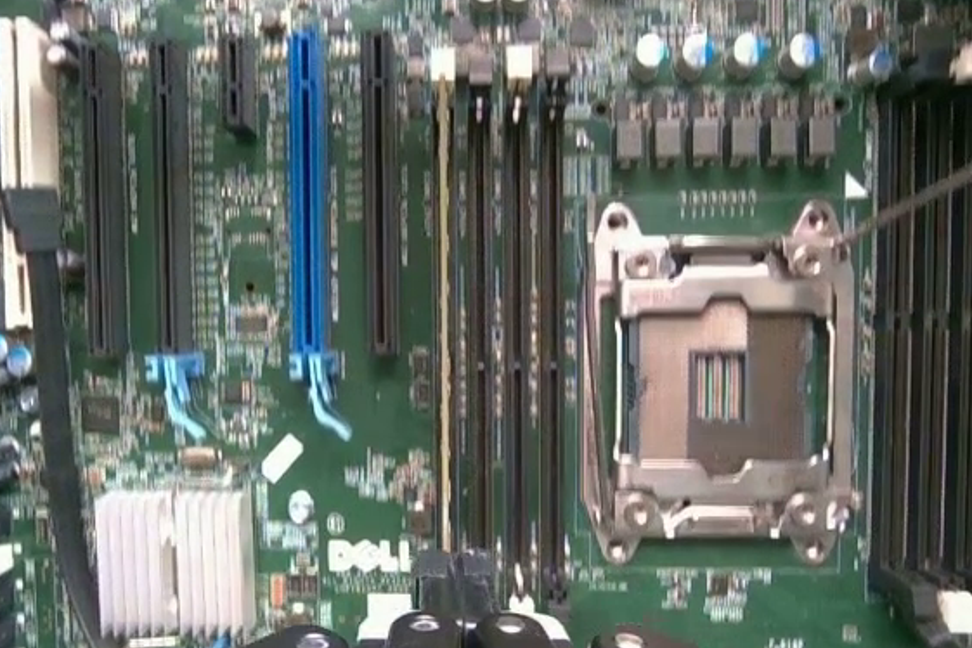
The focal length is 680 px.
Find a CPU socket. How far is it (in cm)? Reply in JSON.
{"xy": [719, 354], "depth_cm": 19.3}
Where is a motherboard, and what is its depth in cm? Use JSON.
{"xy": [449, 222], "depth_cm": 19.7}
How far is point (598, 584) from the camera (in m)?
0.200
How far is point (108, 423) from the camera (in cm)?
20.6
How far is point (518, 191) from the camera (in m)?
0.195
